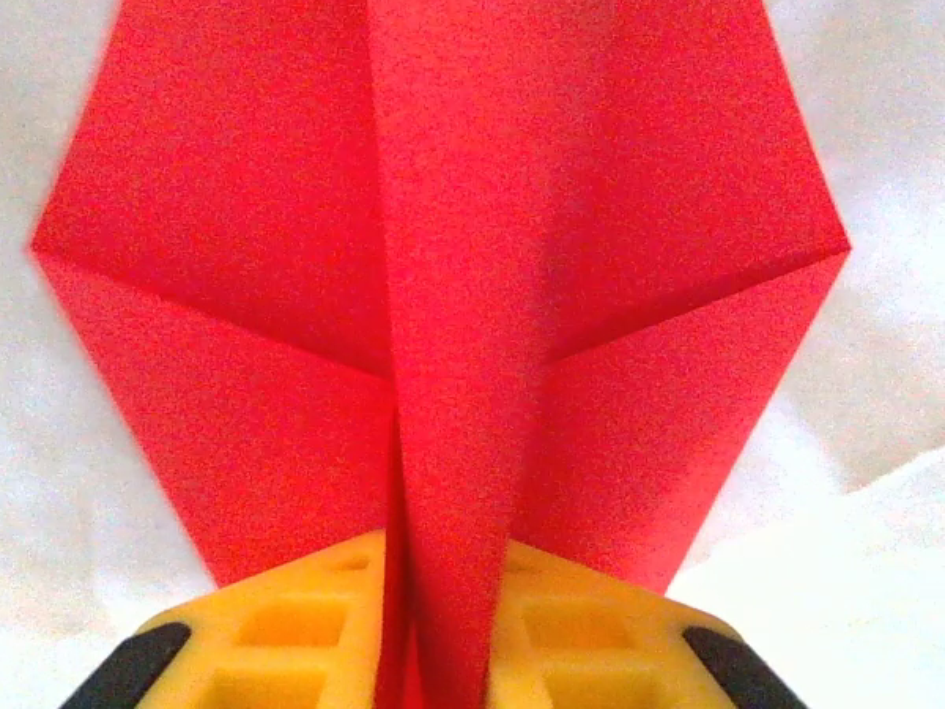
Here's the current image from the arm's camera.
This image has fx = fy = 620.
Please say distance from gripper finger tip until the red paper at pixel <363, 188>. (in metres) Digits only.
Answer: 0.056
